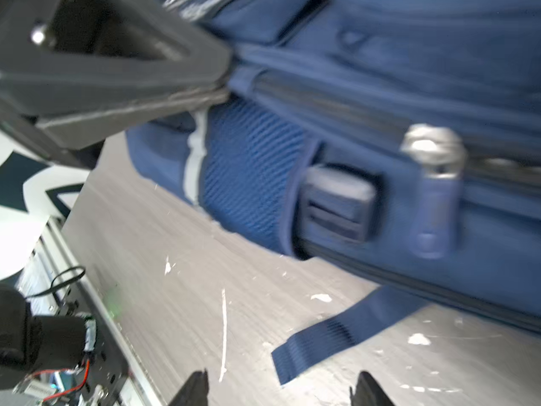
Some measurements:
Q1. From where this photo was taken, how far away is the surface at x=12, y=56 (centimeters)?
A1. 10.4 cm

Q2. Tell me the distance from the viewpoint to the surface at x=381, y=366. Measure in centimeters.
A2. 19.2 cm

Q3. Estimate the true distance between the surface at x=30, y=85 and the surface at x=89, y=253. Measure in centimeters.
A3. 45.2 cm

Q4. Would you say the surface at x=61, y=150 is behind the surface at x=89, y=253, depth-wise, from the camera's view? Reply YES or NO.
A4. NO

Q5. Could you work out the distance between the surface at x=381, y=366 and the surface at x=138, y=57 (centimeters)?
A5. 22.3 cm

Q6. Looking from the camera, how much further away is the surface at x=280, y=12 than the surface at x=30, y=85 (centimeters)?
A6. 2.1 cm

